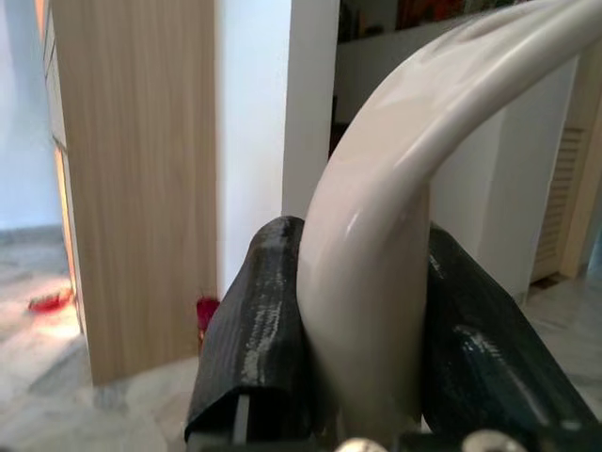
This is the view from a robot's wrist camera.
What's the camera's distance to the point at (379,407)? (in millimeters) 61 millimeters
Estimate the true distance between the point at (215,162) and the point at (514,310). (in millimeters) 1283 millimeters
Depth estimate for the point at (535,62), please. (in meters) 0.071 meters
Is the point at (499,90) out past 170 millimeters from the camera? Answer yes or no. No
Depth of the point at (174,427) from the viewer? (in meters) 1.068 meters
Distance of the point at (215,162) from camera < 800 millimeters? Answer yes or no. No
